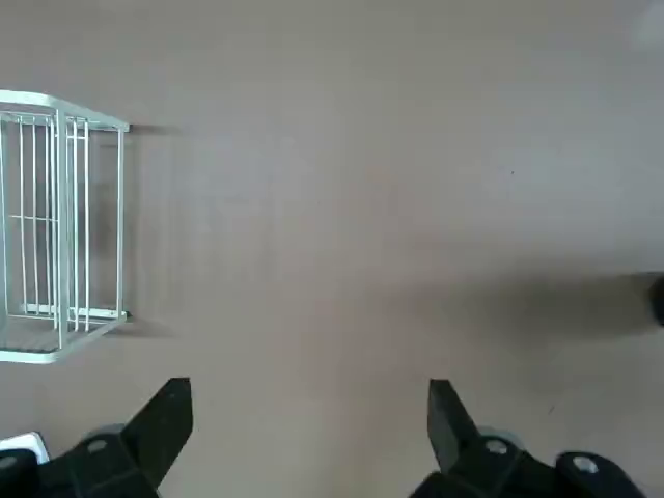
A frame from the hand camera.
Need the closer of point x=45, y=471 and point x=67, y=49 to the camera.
point x=45, y=471
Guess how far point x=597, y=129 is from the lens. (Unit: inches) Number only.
23.8
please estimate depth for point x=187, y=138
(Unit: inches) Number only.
24.4
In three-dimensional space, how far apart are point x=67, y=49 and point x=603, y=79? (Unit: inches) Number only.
31.8
